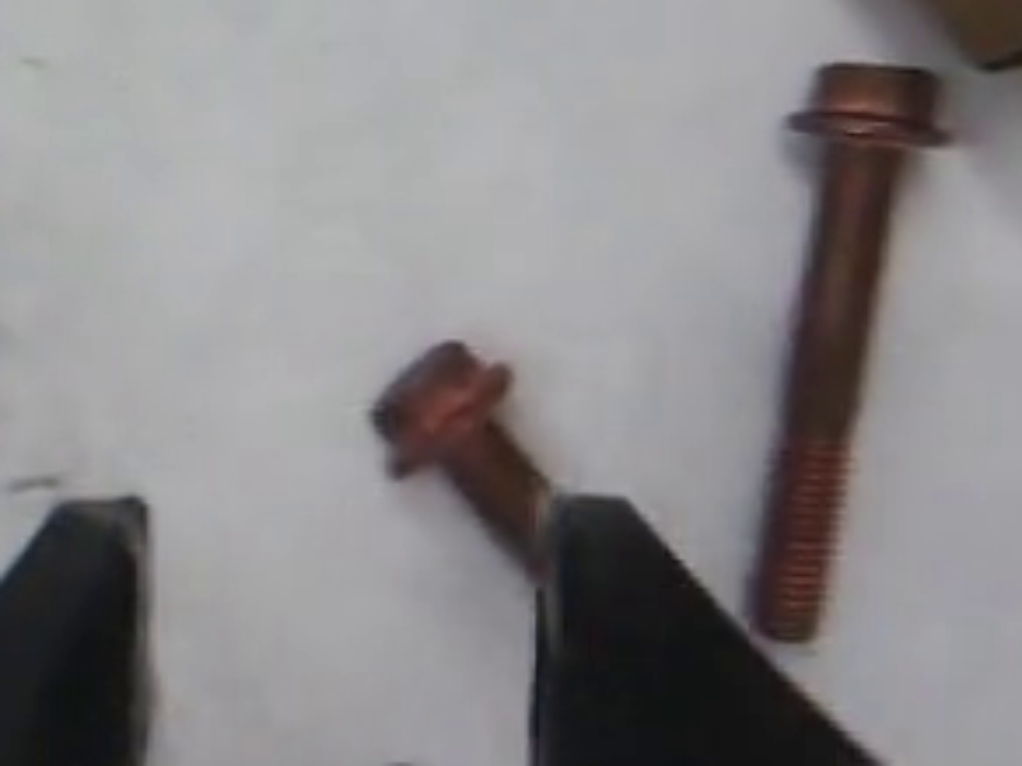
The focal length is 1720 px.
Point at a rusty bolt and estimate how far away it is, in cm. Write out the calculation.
Position in the image: (435, 414)
Edge pixels: (393, 382), (551, 486)
Apparent size = sqrt((551 - 393)^2 + (486 - 382)^2) = 189 px
True size ≈ 2.5 cm
Depth = focal length * true size / apparent size = 1720 * 2.5 / 189 = 22.8 cm
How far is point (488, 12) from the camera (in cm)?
22.9
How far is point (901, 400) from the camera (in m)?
0.227
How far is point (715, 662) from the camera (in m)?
0.094
